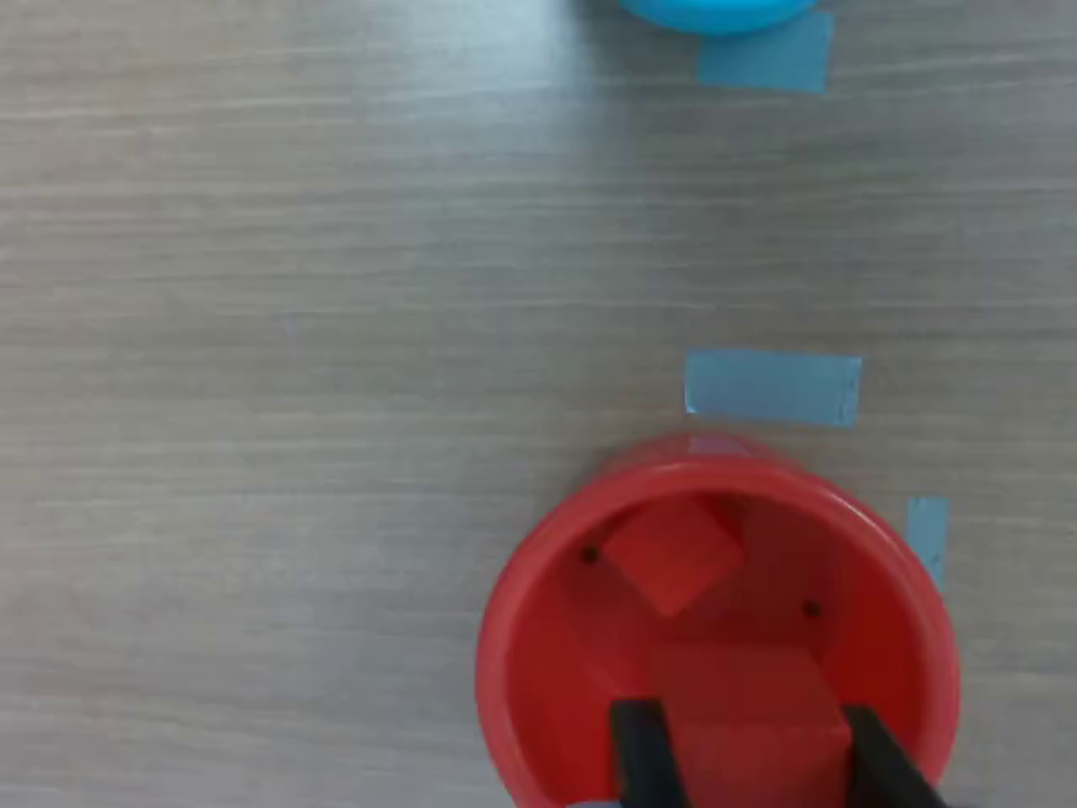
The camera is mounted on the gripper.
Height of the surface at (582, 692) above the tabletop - 0.020m
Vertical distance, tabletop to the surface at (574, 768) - 0.055m
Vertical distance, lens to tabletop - 0.271m
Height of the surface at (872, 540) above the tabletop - 0.077m
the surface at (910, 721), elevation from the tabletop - 0.067m
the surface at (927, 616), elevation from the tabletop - 0.076m
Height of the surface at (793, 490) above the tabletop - 0.077m
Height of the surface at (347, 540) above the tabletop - 0.000m
